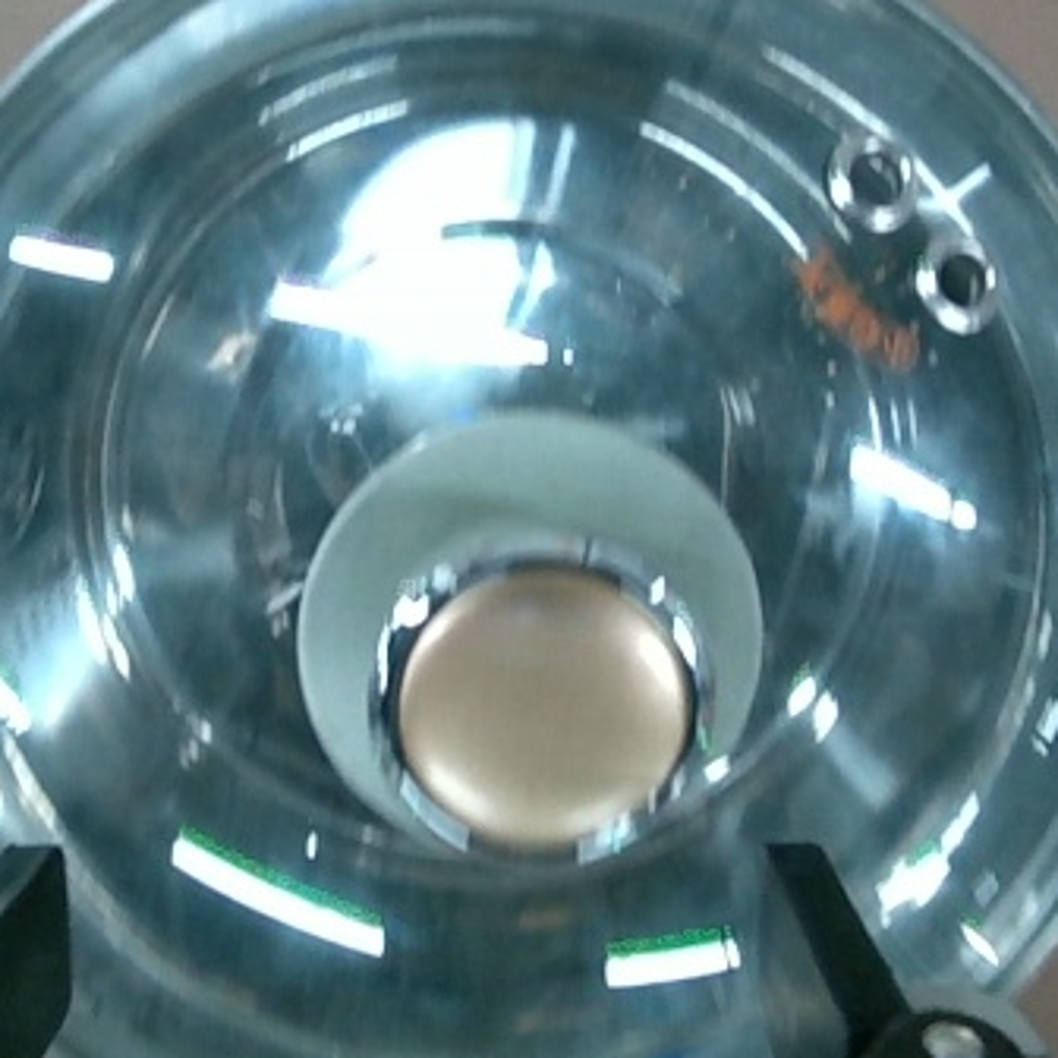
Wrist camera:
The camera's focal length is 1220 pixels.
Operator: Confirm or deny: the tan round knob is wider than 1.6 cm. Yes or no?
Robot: Yes.
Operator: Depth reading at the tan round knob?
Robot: Its depth is about 14.9 cm.
